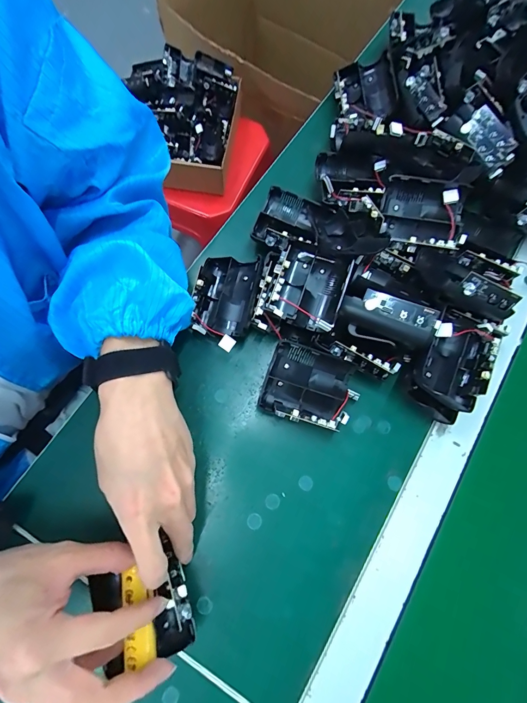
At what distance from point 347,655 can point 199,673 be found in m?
0.121

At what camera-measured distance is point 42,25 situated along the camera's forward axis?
0.659 ft

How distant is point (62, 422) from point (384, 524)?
34.7 cm

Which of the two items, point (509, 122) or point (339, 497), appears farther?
point (509, 122)

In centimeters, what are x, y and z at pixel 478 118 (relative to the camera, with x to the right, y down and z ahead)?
(22.3, -24.2, 35.1)

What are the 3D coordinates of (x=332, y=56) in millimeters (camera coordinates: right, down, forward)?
(187, -799, 914)

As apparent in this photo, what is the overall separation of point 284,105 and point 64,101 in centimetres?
66.7

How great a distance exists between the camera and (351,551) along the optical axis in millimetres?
298

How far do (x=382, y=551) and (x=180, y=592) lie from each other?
0.175 meters

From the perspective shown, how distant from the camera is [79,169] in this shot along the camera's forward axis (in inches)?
9.09

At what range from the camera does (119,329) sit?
246mm

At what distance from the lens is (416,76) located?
375 mm

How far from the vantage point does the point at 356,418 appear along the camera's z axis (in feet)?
1.077

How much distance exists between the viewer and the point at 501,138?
0.352 meters

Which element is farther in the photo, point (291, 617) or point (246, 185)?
point (246, 185)

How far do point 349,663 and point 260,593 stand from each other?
0.288 ft

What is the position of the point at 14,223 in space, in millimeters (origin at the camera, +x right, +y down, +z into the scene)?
(-170, -87, 230)

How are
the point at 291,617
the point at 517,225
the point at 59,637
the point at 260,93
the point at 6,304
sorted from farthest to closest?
the point at 260,93
the point at 517,225
the point at 291,617
the point at 6,304
the point at 59,637

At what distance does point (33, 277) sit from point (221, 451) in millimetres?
216

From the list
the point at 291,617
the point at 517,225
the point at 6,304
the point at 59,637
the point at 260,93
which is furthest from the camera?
the point at 260,93

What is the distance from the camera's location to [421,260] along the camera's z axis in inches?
13.05

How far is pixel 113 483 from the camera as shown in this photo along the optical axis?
22.1 centimetres

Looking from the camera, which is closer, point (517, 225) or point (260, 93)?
point (517, 225)
